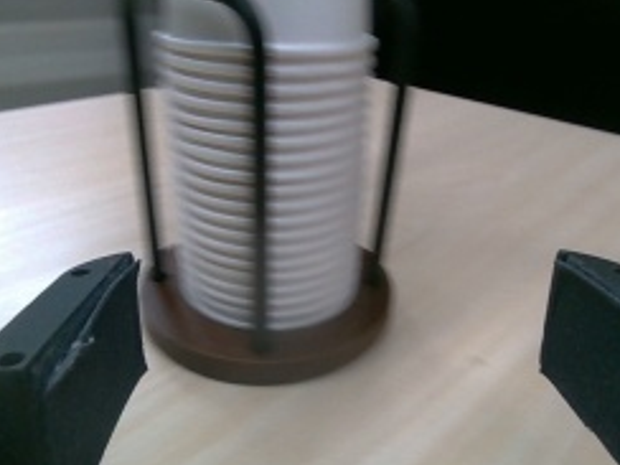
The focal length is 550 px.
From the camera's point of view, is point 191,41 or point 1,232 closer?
point 191,41

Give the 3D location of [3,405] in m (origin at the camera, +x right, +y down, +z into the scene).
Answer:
(-0.033, 0.019, 0.058)

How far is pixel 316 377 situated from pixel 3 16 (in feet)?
5.14

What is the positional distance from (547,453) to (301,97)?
136 millimetres

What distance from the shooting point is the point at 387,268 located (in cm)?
27.5

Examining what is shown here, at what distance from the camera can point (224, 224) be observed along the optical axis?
187mm

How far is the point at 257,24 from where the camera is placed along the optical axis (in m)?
0.15

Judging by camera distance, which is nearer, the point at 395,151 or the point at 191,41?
the point at 191,41

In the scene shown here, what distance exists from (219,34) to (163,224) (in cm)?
16.0

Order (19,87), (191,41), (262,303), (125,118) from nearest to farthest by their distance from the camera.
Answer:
1. (191,41)
2. (262,303)
3. (125,118)
4. (19,87)

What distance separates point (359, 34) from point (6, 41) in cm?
155.5

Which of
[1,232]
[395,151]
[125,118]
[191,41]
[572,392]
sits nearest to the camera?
[572,392]

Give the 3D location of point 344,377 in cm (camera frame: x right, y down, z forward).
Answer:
(1.2, 5.3, 20.1)

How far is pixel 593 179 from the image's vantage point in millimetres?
404

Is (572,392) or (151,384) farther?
(151,384)

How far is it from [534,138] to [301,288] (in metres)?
0.36

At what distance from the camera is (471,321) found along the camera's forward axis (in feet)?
0.78

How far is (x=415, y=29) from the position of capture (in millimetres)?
186

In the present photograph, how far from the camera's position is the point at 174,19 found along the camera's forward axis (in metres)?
0.17

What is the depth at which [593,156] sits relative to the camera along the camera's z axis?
1.480 ft

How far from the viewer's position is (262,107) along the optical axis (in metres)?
0.15

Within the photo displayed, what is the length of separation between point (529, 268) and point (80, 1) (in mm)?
1599

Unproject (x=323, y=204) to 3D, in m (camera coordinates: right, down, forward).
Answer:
(0.004, -0.009, 0.187)
